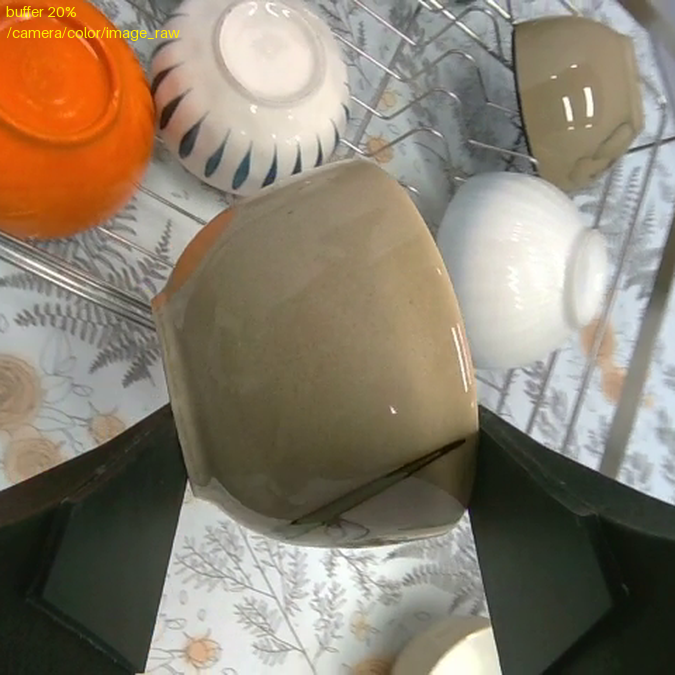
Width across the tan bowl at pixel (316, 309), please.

7.0 cm

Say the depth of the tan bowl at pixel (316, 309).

12.1 cm

